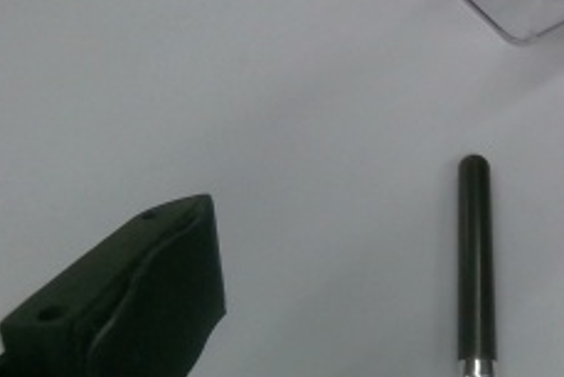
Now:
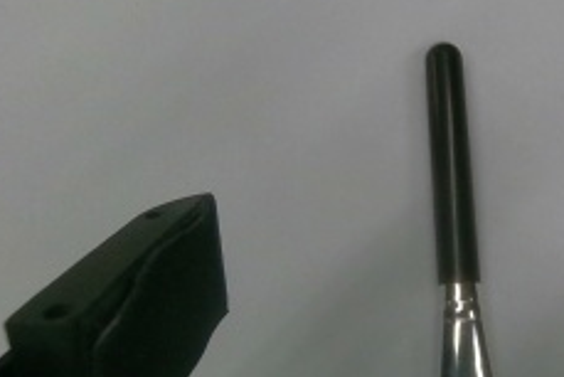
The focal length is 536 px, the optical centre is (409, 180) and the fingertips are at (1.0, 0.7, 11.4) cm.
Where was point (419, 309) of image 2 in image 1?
out of view
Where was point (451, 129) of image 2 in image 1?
[478, 224]
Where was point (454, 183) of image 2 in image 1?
[478, 270]
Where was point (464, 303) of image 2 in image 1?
out of view
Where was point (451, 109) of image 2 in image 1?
[479, 208]
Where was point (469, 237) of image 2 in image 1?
[490, 317]
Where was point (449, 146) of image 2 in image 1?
[476, 238]
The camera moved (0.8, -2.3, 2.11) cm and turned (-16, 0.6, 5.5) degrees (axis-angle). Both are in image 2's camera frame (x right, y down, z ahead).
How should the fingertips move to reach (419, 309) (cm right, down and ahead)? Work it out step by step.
Match in image 1: out of view, so can't triangulate
Depth: about 15.2 cm
Right of the camera = (x - centre x) * depth / focal length = (419 - 409) * 15.2 / 536 = 0.3 cm
Down from the camera = (y - centre y) * depth / focal length = (309 - 180) * 15.2 / 536 = 3.7 cm
Offset = (right, down, depth) - fingertips = (0.3, 3.7, 15.2) - (1.0, 0.7, 11.4) = (-0.7, 3.0, 3.8) cm
Between the fingers? no
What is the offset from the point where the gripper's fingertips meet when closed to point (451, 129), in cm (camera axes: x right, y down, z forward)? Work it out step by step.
Match in image 1: (478, 224)
Lens distortion: small
Without the rotation = (478, 224) rotated by (16, -0.6, -5.5) degrees = (470, 66)
Disparity in y = 66 - 129 = -63 px
Pixels from centre = 66 - 180 = -114 px
Depth = (focal length * move down - pixels from centre * move ahead) / disparity = (536 * (-2.3) - (-114) * 2.11) / (-63) = (-1232.8 - (-240.54)) / (-63) = -992.26 / (-63) = 15.8 cm
Right of the camera = (x - centre x) * depth / focal length = (451 - 409) * 15.8 / 536 = 1.2 cm
Down from the camera = (y - centre y) * depth / focal length = (129 - 180) * 15.8 / 536 = -1.5 cm
Offset = (right, down, depth) - fingertips = (1.2, -1.5, 15.8) - (1.0, 0.7, 11.4) = (0.2, -2.2, 4.4) cm
Between the fingers? no
